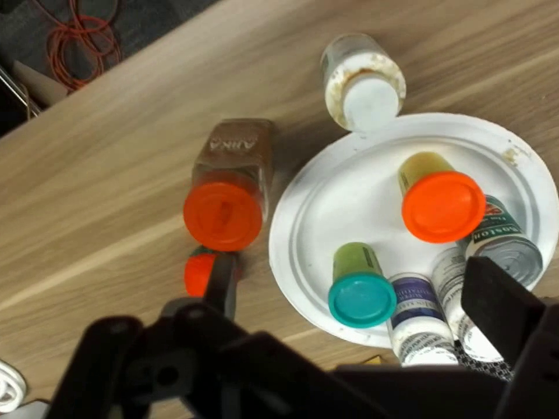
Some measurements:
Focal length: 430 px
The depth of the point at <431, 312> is 32.5 cm.
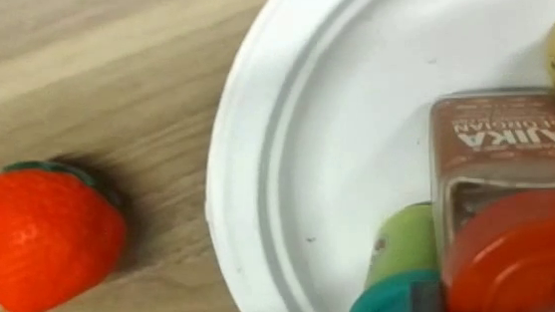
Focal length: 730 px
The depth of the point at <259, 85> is 23.2 cm.
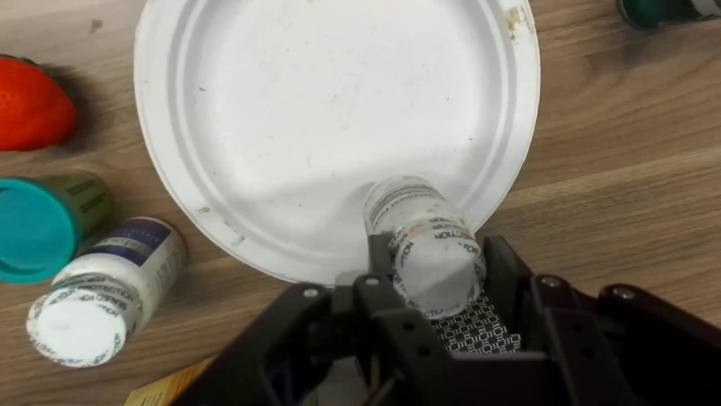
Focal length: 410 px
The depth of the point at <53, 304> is 17.4 cm.
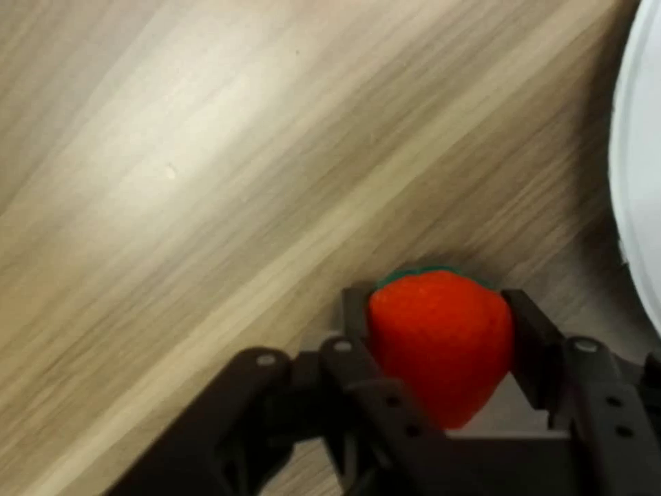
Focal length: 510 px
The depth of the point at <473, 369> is 14.3 cm.
